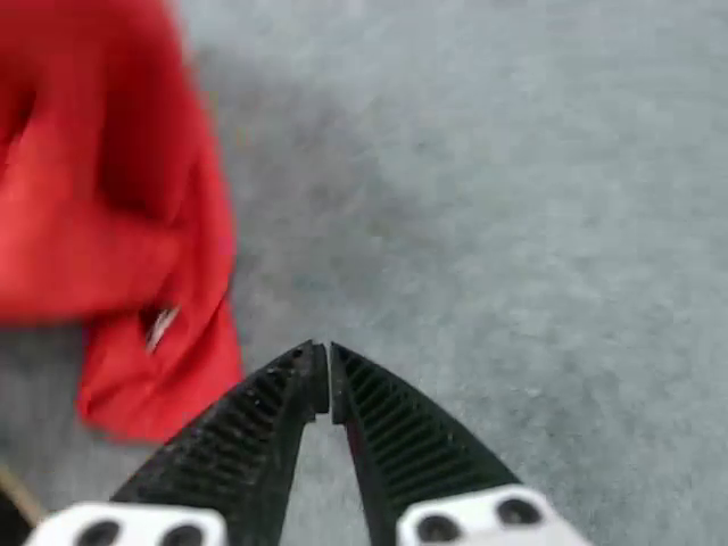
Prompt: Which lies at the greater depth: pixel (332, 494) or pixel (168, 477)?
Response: Of pixel (332, 494) and pixel (168, 477), the camera is farther from pixel (332, 494).

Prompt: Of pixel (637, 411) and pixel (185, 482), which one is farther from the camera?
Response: Of the pair pixel (185, 482) and pixel (637, 411), the one farther out is pixel (637, 411).

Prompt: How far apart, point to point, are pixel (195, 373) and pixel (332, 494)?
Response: Pixel (332, 494) lies at a distance from pixel (195, 373) of about 10.6 centimeters.

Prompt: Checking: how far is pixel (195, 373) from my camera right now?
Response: The distance between the lens and pixel (195, 373) is 27.8 centimeters.

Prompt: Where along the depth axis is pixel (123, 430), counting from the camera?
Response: Pixel (123, 430) appears at a camera distance of 27.7 centimeters.

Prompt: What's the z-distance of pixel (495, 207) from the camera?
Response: Relative to the camera, pixel (495, 207) sits at a depth of 30.1 centimeters.

